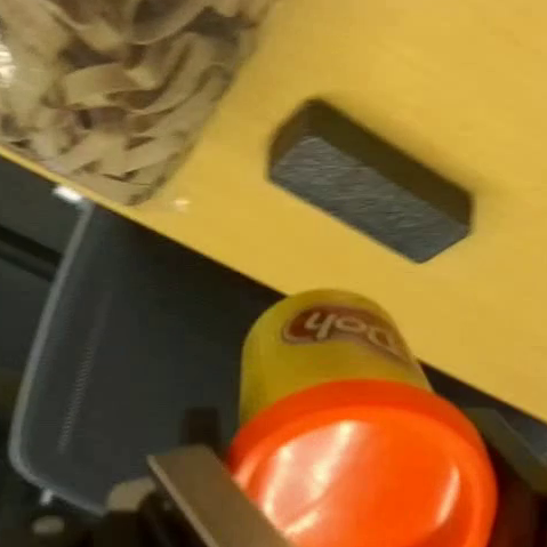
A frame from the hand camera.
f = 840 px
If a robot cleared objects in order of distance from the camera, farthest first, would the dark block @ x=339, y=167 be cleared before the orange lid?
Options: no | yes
yes
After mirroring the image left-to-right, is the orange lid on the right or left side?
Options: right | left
left
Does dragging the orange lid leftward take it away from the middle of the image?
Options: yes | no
no
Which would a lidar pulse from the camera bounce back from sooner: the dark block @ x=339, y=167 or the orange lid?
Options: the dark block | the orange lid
the orange lid
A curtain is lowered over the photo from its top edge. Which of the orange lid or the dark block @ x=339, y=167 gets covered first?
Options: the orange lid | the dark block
the dark block
